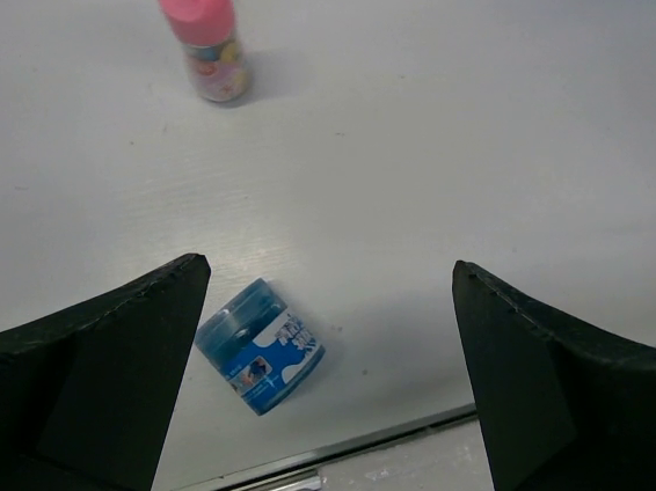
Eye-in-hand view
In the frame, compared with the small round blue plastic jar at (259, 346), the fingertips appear higher.
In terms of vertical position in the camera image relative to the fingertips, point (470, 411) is further down.
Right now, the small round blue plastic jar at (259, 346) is 0.16 meters from the gripper tips.
